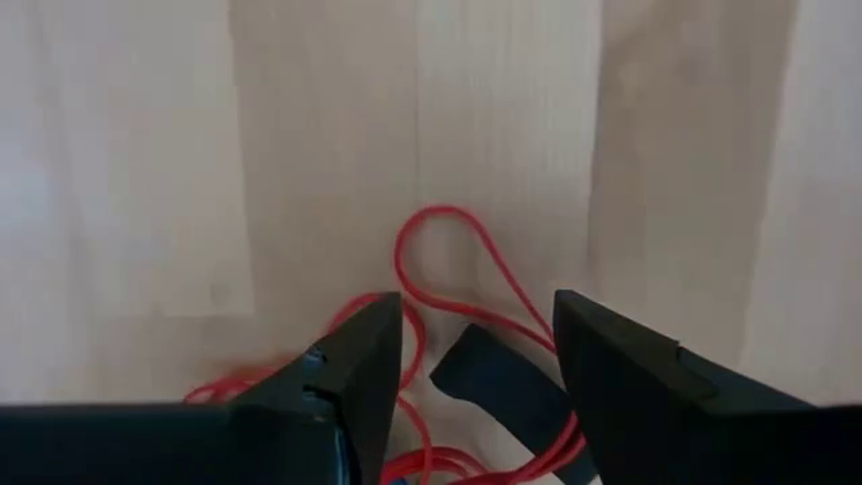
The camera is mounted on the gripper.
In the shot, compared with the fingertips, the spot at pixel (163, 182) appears higher.
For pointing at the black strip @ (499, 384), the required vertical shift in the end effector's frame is down.
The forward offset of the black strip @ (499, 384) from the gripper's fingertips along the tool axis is 1 cm.
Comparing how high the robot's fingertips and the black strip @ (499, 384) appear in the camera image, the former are higher.
